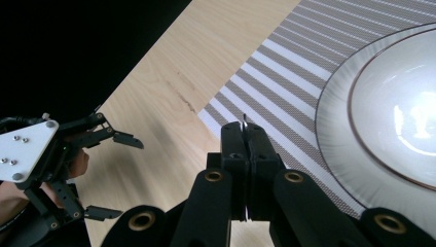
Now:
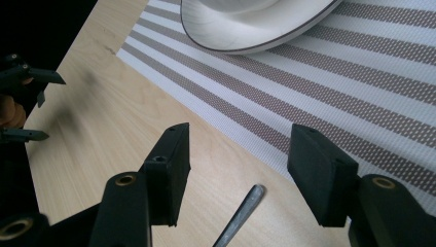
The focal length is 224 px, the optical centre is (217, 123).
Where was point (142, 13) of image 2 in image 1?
[233, 76]
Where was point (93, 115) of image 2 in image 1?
[166, 179]
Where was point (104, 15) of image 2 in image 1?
[177, 54]
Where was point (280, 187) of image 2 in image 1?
out of view
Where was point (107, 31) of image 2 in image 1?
[183, 76]
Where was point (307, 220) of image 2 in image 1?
out of view
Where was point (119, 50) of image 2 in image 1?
[202, 111]
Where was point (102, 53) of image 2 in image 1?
[176, 102]
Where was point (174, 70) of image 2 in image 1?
hidden
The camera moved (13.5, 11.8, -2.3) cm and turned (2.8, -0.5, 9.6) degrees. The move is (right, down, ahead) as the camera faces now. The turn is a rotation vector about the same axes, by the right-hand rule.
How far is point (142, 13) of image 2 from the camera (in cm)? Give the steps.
Match in image 1: (233, 76)
Lens distortion: small
Corrected for the turn = (233, 76) rotated by (-2.8, 0.5, -9.6) degrees = (228, 85)
Shift in x = 228 - 142 = 86 px
Pixels from centre = 228 - 217 = 11 px
Depth = (focal length * move right - pixels from centre * move ahead) / shift = (224 * 13.5 - 11 * (-2.3)) / 86 = (3024 - (-25.3)) / 86 = 3049.3 / 86 = 35.5 cm
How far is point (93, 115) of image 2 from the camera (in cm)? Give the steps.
Match in image 1: (166, 179)
Lens distortion: small
Corrected for the turn = (166, 179) rotated by (-2.8, 0.5, -9.6) degrees = (178, 198)
Shift in x = 178 - 93 = 85 px
Pixels from centre = 178 - 217 = -39 px
Depth = (focal length * move right - pixels from centre * move ahead) / shift = (224 * 13.5 - (-39) * (-2.3)) / 85 = (3024 - 89.7) / 85 = 2934.3 / 85 = 34.5 cm
